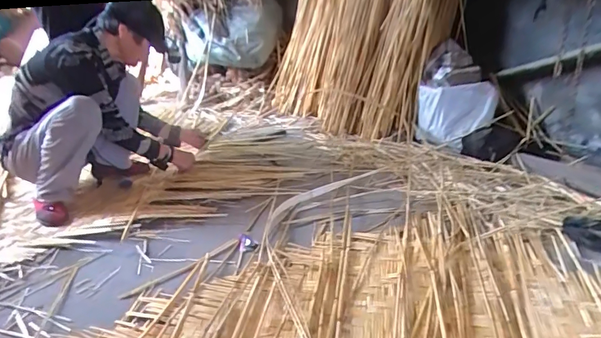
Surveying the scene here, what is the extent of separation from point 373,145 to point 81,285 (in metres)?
1.127

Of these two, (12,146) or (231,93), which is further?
(231,93)

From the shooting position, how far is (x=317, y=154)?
66.28 inches

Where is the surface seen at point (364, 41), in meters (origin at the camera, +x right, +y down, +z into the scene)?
(0.254, -0.504, 1.637)

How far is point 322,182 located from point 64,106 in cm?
86.1

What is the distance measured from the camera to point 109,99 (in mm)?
1375

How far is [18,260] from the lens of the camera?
108.2cm

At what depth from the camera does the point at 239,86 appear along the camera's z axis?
2.793 m

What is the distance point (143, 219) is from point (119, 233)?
7.7cm

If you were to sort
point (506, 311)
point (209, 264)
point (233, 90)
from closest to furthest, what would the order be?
point (506, 311) < point (209, 264) < point (233, 90)

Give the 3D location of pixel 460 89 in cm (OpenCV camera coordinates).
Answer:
(59.5, -29.5, 153.7)

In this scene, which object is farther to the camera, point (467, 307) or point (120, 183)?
point (120, 183)

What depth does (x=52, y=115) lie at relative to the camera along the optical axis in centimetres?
122.9

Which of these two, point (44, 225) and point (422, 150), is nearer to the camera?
point (44, 225)

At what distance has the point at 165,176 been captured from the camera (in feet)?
5.174

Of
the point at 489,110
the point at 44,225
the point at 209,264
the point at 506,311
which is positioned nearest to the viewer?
the point at 506,311

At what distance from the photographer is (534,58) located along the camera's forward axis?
1449 mm

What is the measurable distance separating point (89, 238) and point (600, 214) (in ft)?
4.636

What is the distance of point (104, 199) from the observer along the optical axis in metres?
1.523

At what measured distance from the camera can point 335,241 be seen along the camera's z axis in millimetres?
1078

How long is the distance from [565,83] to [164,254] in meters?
1.418

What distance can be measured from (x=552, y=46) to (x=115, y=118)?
151.4 centimetres

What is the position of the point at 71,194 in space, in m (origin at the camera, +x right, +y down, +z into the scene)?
(-0.740, 0.083, 1.331)
